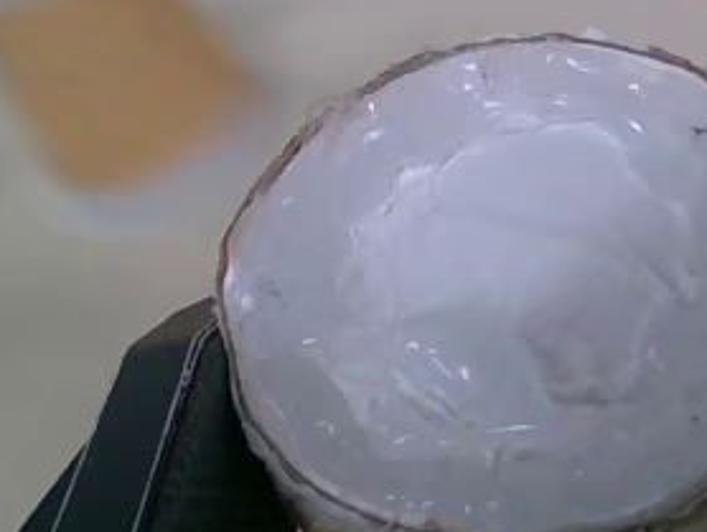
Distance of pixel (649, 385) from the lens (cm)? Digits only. 7.0
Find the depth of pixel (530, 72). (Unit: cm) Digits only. 9.0
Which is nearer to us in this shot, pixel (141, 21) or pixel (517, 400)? pixel (517, 400)
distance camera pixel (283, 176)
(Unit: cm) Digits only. 9.2
